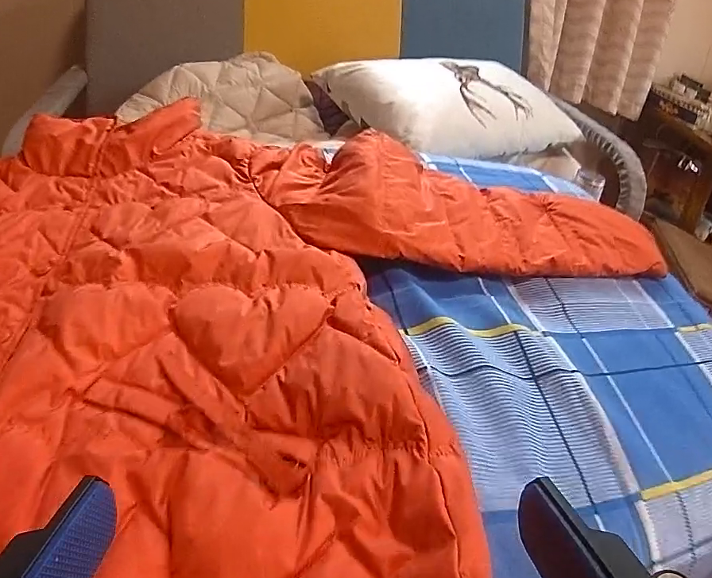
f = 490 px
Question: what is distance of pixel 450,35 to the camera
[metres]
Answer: around 1.134 metres

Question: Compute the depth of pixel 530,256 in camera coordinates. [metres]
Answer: around 0.435 metres

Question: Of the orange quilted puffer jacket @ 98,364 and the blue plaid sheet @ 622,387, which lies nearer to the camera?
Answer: the orange quilted puffer jacket

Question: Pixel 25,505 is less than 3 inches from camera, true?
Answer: no

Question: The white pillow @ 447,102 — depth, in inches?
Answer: around 33.7 inches

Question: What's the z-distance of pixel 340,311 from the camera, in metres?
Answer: around 0.294 metres

